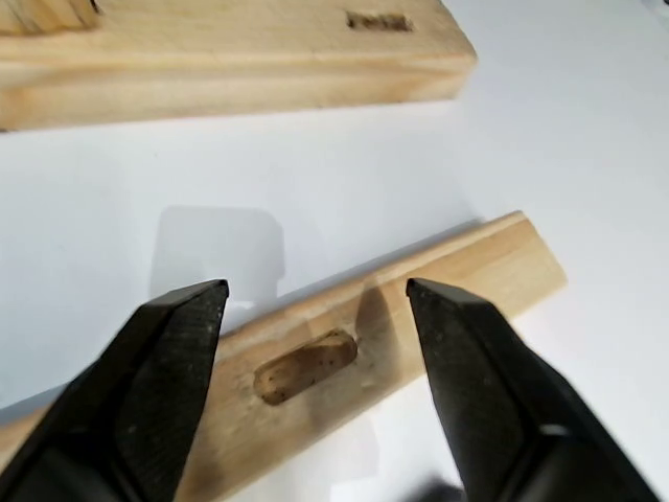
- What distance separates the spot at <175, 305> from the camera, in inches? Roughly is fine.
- 3 inches
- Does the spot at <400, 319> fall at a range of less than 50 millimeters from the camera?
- No
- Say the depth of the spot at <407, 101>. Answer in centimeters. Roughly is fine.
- 18 centimeters
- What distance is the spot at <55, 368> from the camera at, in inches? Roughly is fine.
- 4 inches
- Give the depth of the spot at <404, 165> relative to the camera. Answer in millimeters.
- 165 millimeters
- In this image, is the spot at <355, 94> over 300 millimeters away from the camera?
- No
